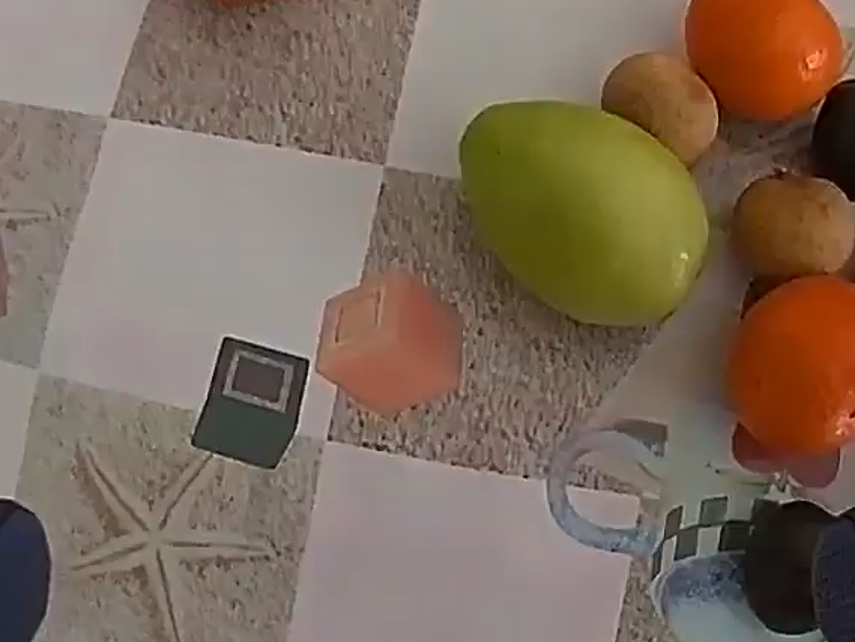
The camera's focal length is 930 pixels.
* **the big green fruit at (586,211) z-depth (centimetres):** 16.4
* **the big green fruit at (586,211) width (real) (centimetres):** 3.7
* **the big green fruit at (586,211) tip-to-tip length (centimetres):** 5.2
